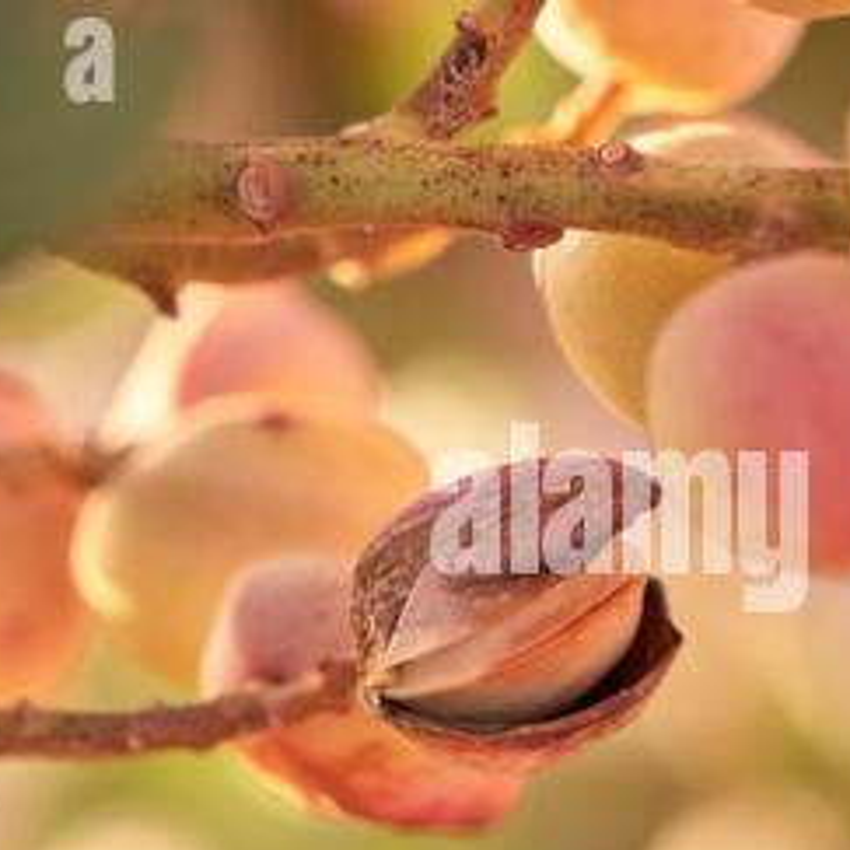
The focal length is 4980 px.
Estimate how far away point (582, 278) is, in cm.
23.4
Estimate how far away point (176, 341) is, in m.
0.333
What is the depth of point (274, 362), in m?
0.329
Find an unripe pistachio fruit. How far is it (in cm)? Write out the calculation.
Position in the image: (229, 515)
Endpoints: (85, 596), (386, 428)
Size in the image = √((386 − 85)² + (596 − 428)²) = 345 px
Actual size ≈ 2.1 cm
Depth = focal length × actual size ÷ size in the image = 4980 × 2.1 ÷ 345 = 30.3 cm
